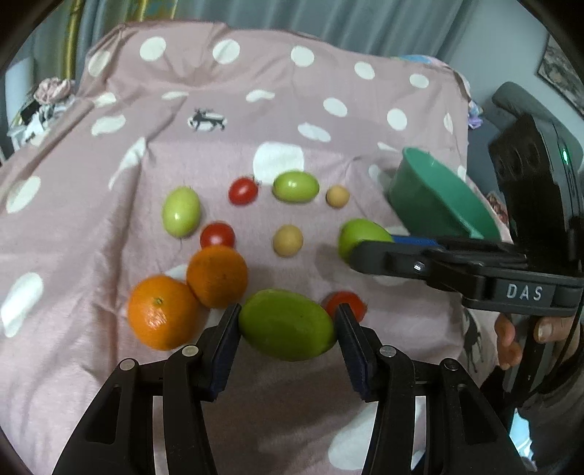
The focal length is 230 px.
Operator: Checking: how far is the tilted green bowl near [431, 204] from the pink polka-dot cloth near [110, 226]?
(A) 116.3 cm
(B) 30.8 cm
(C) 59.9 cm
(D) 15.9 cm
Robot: B
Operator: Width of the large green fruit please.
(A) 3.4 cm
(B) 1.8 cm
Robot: A
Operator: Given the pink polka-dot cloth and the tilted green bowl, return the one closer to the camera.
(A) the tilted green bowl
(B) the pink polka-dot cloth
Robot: B
